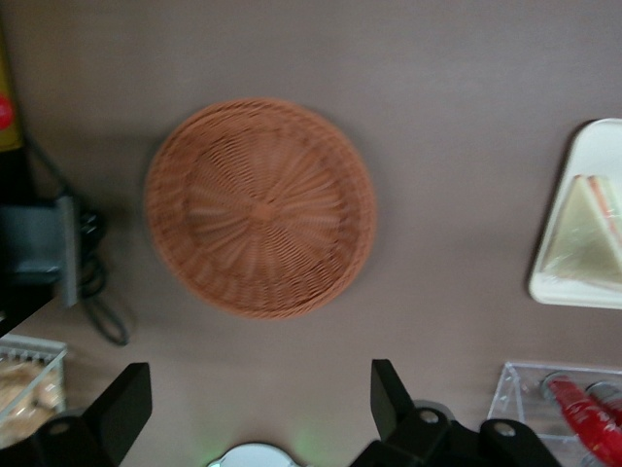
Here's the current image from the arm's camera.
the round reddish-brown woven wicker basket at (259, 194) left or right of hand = Left.
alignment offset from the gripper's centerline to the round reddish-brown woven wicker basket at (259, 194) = Left: 59 millimeters and up: 53 millimeters.
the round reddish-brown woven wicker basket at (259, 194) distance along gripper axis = 363 millimeters.
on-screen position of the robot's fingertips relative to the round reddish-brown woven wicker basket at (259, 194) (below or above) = Below.
